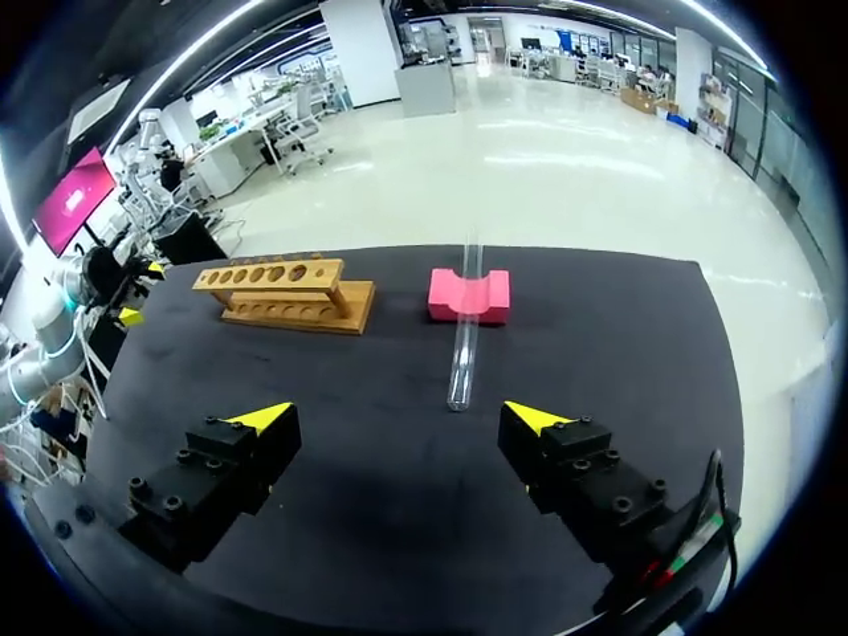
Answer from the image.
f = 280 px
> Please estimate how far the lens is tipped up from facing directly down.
34°
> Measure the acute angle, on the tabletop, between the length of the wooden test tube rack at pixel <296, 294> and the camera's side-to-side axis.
7°
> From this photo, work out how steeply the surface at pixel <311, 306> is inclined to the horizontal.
6°
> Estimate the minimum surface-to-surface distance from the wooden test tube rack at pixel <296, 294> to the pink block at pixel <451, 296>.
0.072 m
